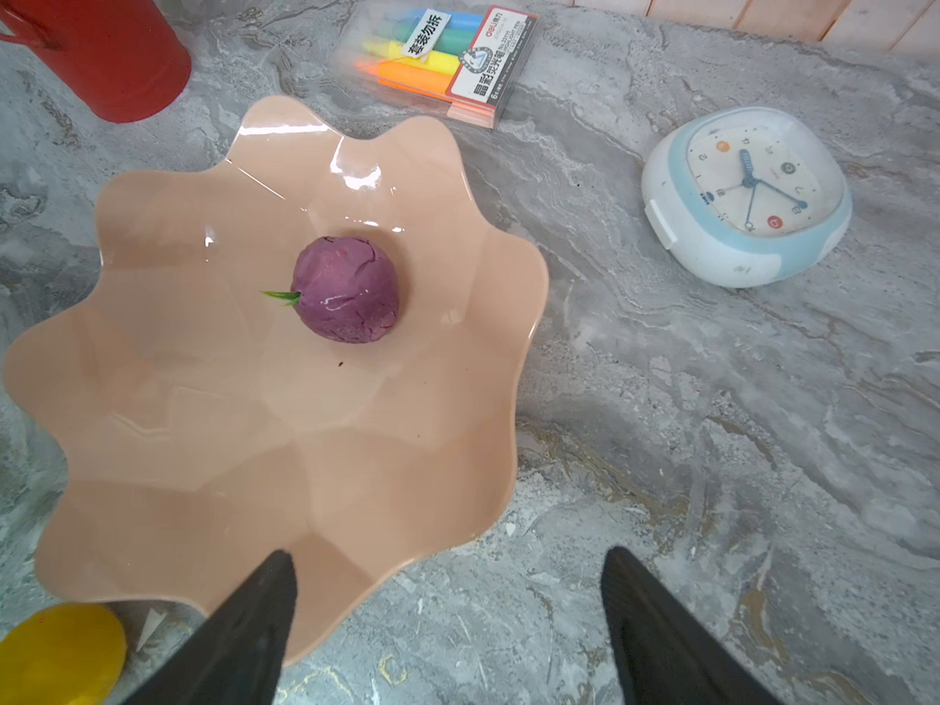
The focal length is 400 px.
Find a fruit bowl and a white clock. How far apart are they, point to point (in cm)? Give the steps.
Fruit bowl: pixel (247, 436), depth ≈ 22.4 cm
White clock: pixel (745, 192), depth ≈ 21.7 cm
Gap across the image ≈ 30.4 cm
Depth gap = 22.4 − 21.7 = 0.7 cm
Distance = √(gap across the image² + depth gap²) = √(30.4² + 0.7²) = 30.4 cm
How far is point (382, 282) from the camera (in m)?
0.203
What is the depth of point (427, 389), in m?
0.219
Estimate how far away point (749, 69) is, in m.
0.291
